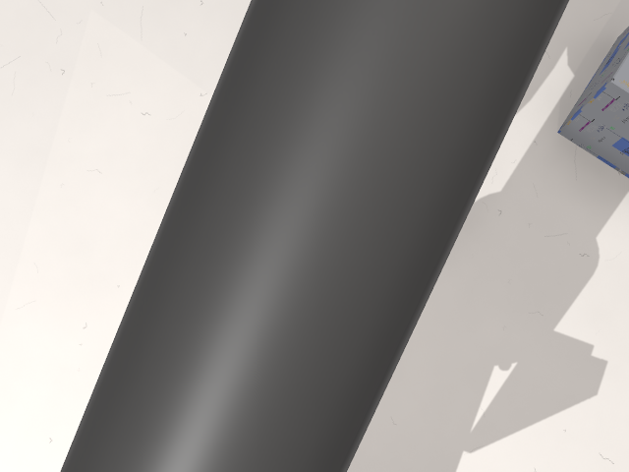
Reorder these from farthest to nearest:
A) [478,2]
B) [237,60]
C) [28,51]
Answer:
[28,51] > [237,60] > [478,2]

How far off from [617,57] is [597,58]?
0.283 ft

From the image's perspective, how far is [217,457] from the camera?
26.8cm

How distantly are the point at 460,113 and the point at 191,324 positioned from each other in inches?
2.77

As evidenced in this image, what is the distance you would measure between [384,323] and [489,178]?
0.52 m

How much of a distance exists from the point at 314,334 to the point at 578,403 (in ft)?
1.74

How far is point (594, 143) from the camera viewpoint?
29.96 inches

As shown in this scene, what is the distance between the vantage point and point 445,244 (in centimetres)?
27.1

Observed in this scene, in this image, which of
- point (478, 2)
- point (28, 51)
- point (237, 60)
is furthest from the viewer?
point (28, 51)

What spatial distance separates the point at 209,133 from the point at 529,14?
70 millimetres

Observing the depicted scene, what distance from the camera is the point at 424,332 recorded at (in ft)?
2.51

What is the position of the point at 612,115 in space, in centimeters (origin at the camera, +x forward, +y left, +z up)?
(70.3, -16.4, 6.6)

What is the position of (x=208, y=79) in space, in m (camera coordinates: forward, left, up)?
(0.781, 0.065, 0.096)

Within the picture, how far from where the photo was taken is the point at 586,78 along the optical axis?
790 mm

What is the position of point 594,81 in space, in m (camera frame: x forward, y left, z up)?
(0.759, -0.166, 0.092)

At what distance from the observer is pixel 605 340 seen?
768 millimetres

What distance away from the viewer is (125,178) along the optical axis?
0.77m

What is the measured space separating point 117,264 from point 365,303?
0.52 metres

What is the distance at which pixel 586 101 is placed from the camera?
72.3cm

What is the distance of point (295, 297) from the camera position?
0.26 meters

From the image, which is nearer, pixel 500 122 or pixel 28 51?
pixel 500 122
